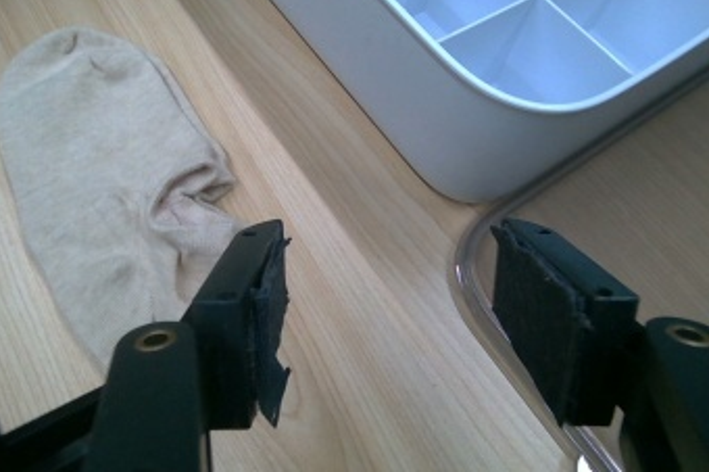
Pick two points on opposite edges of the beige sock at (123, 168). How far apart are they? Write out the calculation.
True size ≈ 9.1 cm
Endpoints: (24, 234), (198, 119)
Size in the image = √((198 − 24)² + (234 − 119)²) = 209 px
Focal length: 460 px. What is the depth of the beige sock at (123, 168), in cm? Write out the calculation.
Depth = focal length × true size / size in the image = 460 × 9.1 / 209 = 20.0 cm
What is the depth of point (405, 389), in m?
0.18
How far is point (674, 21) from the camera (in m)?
0.23
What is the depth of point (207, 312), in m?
0.07
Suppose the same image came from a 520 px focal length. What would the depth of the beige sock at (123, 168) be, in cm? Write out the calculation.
Depth = focal length × true size / size in the image = 520 × 9.1 / 209 = 22.6 cm
